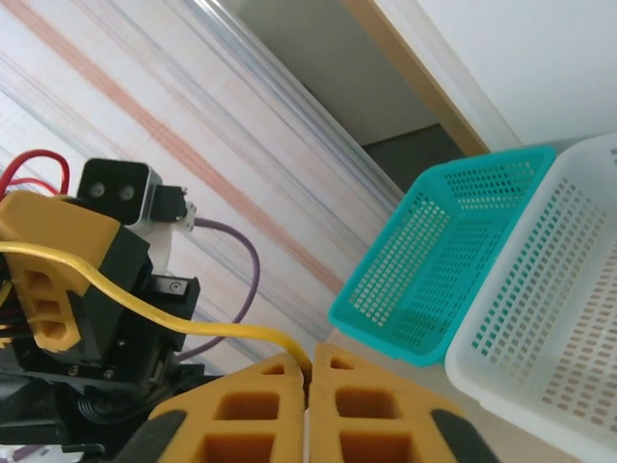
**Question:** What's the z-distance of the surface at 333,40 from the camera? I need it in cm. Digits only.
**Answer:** 283.7

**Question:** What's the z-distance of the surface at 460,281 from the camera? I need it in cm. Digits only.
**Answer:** 61.1

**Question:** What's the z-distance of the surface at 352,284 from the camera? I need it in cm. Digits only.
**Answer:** 66.0

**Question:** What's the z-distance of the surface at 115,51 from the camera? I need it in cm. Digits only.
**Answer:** 67.6

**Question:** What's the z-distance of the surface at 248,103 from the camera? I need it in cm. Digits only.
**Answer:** 77.5

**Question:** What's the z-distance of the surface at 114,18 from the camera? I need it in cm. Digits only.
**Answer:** 67.3

